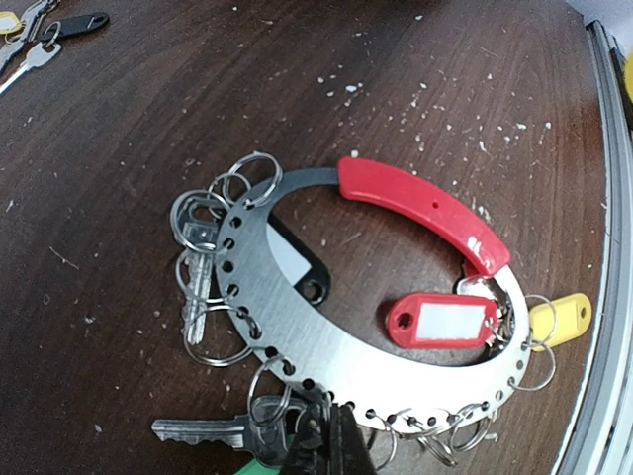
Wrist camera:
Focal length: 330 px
Guess how far the point at [548, 427] is from the lens.
A: 24.4cm
B: 12.1cm
B
How far away from the viewer does the point at [371, 29] sit?
A: 70.6cm
B: 34.9cm
C: 17.2cm
D: 8.5cm
C
Find which of the point at [555, 267] and the point at [544, 154] lies farther from the camera.
A: the point at [555, 267]
B: the point at [544, 154]
B
Order the point at [538, 216] and the point at [343, 429] by distance to the camera: which is closest?
A: the point at [538, 216]
B: the point at [343, 429]
B
What's the spatial distance between the point at [555, 267] and the point at [343, 429]?
A: 4.8cm
B: 2.8cm
C: 14.2cm
D: 8.3cm
C
Please tell me the depth of the point at [266, 189] as seen from the camera.
A: 55.1cm
B: 118.8cm
C: 11.9cm
D: 25.6cm
C
